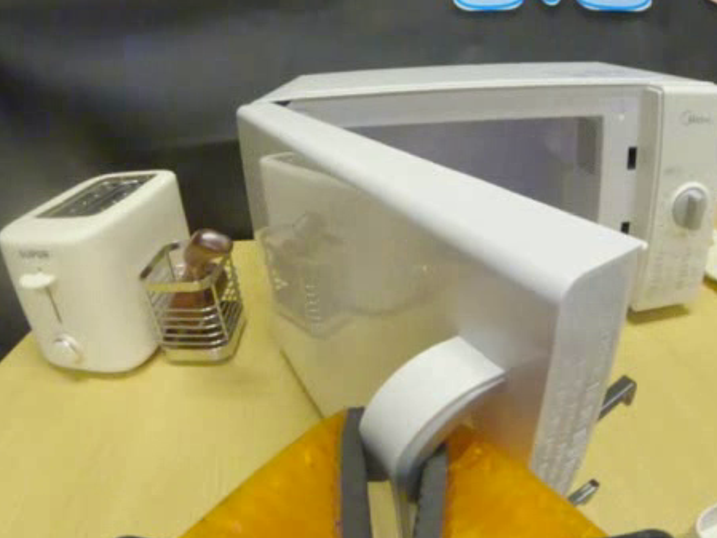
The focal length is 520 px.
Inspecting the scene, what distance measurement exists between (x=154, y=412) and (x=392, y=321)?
0.34 m

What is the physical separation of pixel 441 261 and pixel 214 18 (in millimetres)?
676

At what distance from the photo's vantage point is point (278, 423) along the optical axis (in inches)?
16.42

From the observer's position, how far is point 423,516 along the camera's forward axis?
9.8cm

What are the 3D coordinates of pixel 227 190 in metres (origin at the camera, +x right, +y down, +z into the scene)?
(-0.203, -0.132, 0.761)

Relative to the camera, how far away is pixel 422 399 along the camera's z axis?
4.98 inches

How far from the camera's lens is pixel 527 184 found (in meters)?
0.53

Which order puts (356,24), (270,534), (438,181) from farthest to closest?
(356,24)
(438,181)
(270,534)

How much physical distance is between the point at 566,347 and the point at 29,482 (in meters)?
0.44

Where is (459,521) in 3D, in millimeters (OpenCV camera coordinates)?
(20, 62, 96)

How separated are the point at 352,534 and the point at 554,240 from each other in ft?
0.29

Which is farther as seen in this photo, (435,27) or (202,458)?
(435,27)

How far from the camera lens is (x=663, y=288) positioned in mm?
459

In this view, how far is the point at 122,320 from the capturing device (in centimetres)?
46.3

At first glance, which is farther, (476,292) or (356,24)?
(356,24)

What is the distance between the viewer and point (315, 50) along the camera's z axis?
67.5cm

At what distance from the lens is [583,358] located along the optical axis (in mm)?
115

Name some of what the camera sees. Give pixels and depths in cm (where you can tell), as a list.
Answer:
- white toaster [85,272]: 42.2 cm
- wire rack [194,305]
- white microwave oven [574,146]: 46.4 cm
